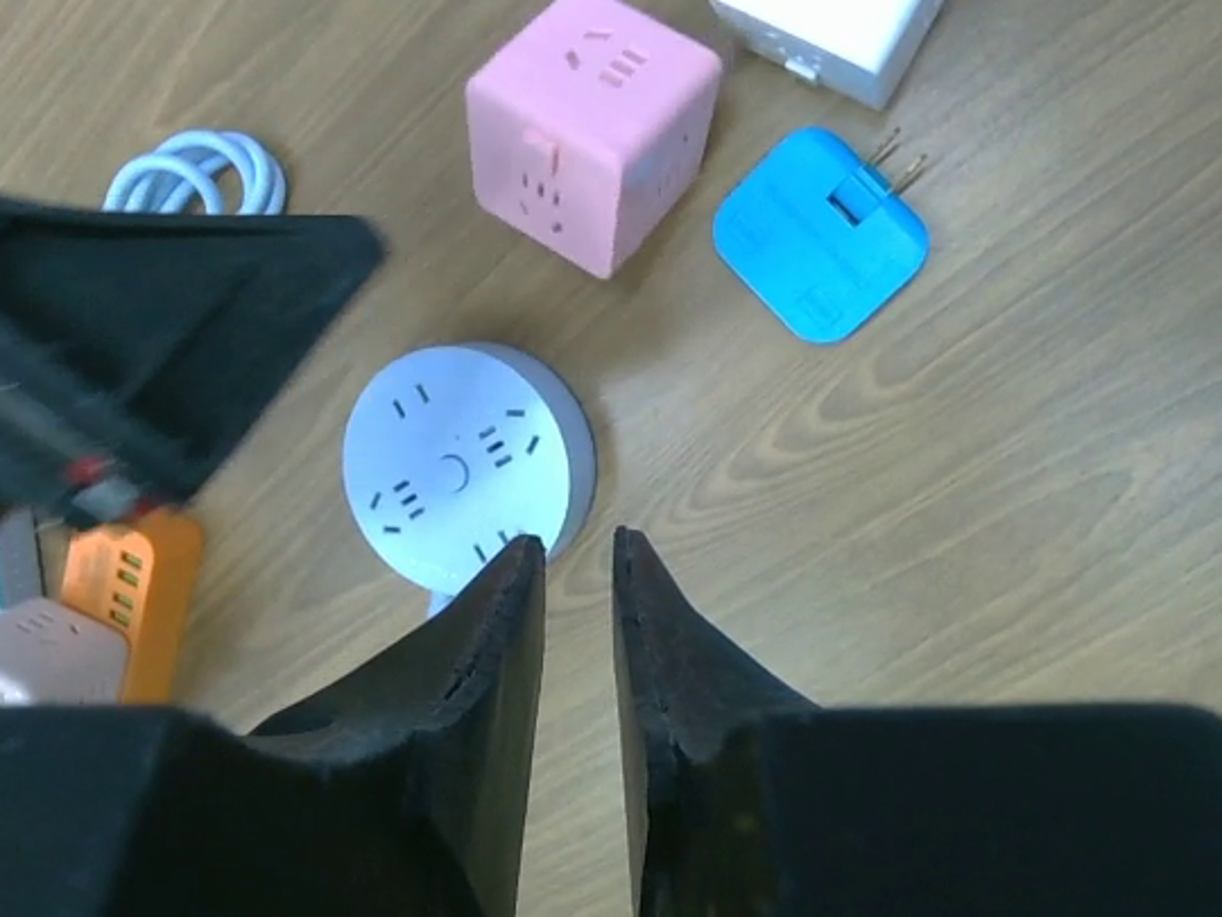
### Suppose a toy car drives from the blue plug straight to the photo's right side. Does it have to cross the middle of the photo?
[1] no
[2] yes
[1] no

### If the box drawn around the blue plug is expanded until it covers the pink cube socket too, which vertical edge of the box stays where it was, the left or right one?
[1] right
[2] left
[1] right

